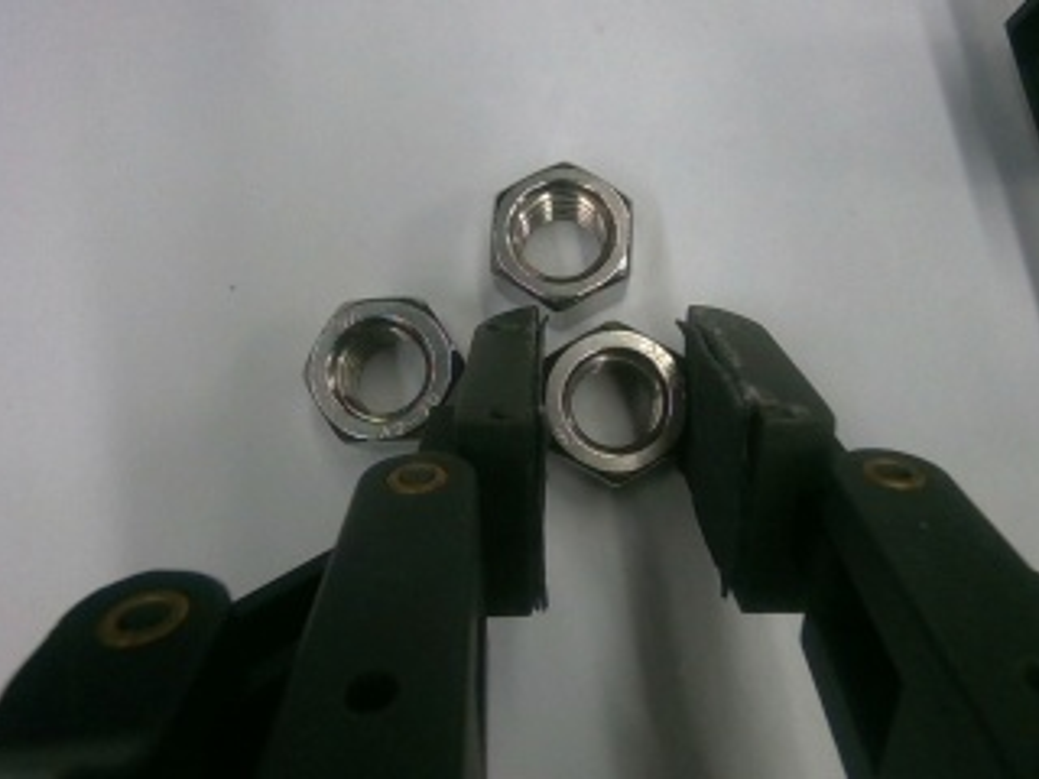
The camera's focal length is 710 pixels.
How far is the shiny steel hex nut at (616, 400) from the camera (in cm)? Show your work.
True size ≈ 2.0 cm
Edges: (584, 336), (651, 470)
Size in pixels = √((651 − 584)² + (470 − 336)²) = 150 px
Depth = focal length × true size ÷ size in pixels = 710 × 2.0 ÷ 150 = 9.5 cm
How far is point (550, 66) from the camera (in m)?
0.120
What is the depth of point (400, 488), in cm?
6.9
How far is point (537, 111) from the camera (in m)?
0.118
